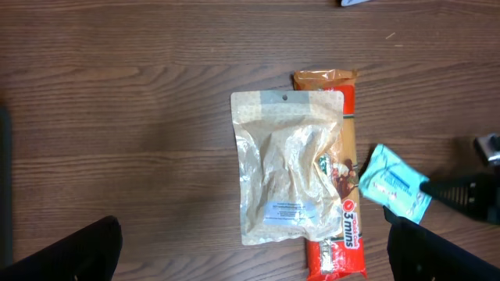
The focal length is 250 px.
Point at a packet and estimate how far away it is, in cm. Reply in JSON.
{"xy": [287, 122], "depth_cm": 37.2}
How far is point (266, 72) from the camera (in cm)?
38.7
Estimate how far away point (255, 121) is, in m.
0.39
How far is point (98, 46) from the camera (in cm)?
35.7
